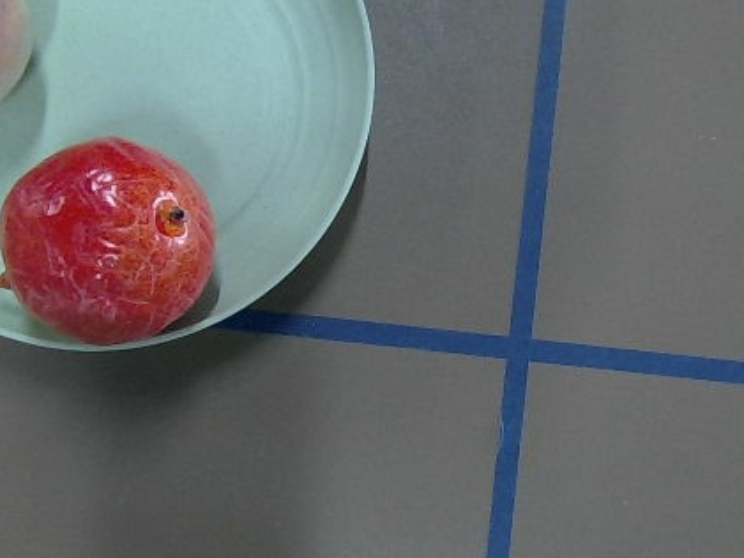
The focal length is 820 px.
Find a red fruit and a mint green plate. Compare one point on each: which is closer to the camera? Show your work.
Red fruit: at (106, 226), depth ~ 29.2 cm
Mint green plate: at (202, 23), depth ~ 37.0 cm
Comparison: 29.2 < 37.0
Closer: red fruit
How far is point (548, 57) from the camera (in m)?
0.378
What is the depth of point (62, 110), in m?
0.367
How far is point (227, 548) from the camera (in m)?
0.363
